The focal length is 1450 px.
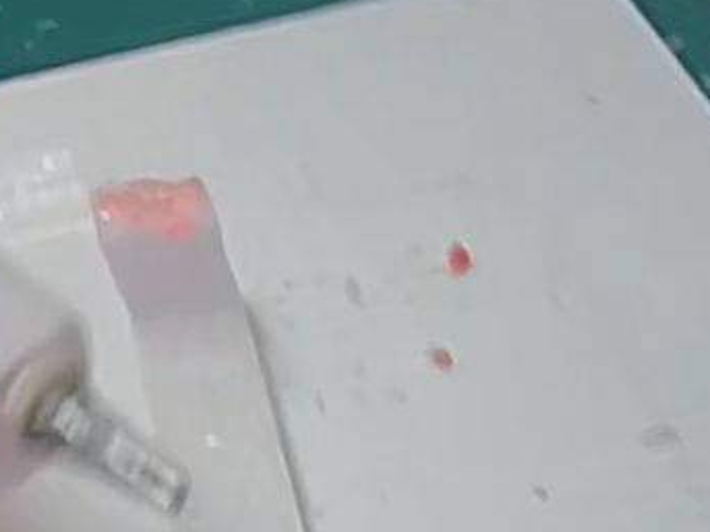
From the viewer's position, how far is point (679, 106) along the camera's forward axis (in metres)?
0.468

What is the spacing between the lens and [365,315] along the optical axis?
40.5 centimetres

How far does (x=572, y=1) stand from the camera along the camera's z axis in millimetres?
493

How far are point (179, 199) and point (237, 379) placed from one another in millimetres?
48

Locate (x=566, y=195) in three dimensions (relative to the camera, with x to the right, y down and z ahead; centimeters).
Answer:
(6.3, -2.1, 44.1)

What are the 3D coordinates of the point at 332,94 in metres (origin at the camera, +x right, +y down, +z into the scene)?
(-0.008, -0.056, 0.473)

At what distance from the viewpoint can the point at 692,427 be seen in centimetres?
38.3

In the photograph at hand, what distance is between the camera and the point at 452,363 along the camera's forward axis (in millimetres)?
399

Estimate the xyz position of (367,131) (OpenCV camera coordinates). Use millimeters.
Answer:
(4, -43, 463)

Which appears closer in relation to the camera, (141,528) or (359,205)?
(141,528)

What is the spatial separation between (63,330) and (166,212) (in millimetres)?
165

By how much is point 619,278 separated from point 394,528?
10.7 cm

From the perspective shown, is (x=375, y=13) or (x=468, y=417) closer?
(x=468, y=417)

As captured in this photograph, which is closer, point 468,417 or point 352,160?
point 468,417

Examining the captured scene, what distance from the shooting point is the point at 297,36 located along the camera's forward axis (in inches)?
19.42

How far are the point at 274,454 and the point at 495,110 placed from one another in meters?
0.158

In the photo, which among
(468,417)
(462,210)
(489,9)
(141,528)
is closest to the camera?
(141,528)

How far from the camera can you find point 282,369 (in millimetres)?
396

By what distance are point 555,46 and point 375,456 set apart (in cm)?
16.9

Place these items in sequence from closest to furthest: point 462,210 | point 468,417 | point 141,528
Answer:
point 141,528 < point 468,417 < point 462,210

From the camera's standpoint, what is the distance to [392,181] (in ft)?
1.470

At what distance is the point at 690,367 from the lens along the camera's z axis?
1.297 ft

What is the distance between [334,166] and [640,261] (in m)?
0.099
